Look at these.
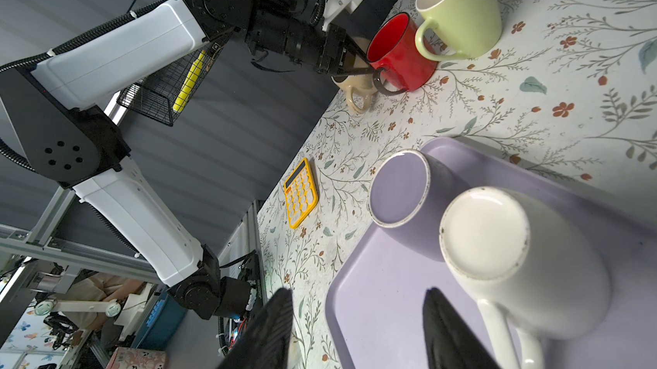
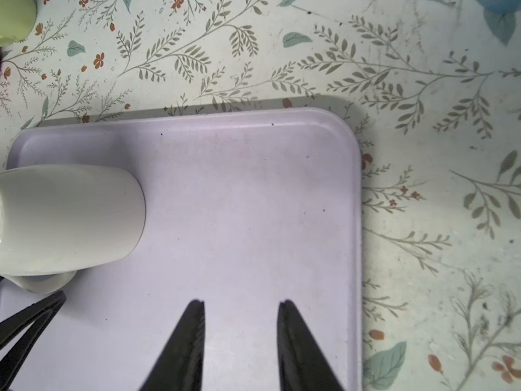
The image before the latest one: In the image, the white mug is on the right.
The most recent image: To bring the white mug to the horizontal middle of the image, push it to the right.
